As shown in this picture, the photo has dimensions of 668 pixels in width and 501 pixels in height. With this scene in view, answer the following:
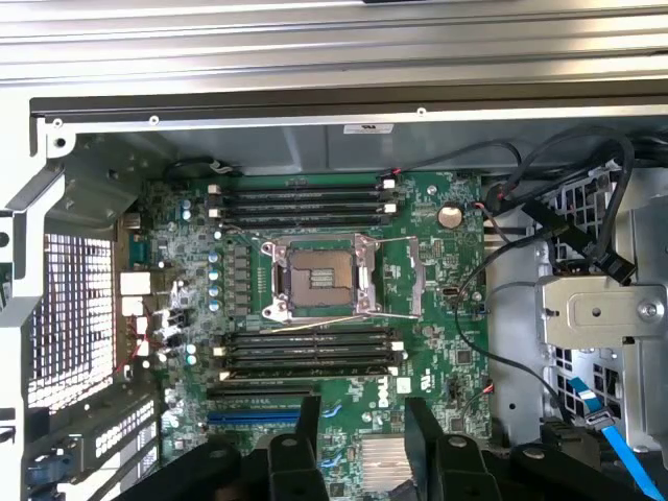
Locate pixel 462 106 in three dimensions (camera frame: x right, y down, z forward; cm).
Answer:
(6.7, -7.6, 21.1)

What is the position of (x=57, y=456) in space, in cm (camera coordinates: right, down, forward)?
(-16.0, 11.7, 23.7)

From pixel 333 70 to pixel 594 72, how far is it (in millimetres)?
247

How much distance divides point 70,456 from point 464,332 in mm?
297

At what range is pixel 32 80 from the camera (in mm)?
380

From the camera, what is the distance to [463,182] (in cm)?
35.9

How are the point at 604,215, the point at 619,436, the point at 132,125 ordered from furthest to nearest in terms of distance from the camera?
the point at 604,215 > the point at 619,436 > the point at 132,125

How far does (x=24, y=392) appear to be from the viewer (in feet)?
0.677

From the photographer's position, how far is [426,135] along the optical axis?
0.255 metres

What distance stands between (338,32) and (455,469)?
15.61 inches

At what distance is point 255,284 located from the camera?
0.356m

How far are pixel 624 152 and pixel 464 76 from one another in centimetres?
17.9

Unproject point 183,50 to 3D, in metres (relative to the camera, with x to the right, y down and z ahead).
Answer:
(-0.141, -0.193, 0.383)

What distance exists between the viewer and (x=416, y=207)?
1.176 feet

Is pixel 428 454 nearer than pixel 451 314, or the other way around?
pixel 428 454

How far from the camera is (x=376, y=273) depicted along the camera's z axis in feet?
1.168

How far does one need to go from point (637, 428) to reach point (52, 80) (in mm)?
558

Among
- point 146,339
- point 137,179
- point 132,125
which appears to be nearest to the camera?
point 132,125

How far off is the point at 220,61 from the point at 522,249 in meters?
0.329

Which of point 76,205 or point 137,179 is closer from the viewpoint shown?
point 76,205

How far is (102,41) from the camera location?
383mm

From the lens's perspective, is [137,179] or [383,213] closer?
[137,179]

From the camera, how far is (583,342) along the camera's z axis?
0.896ft
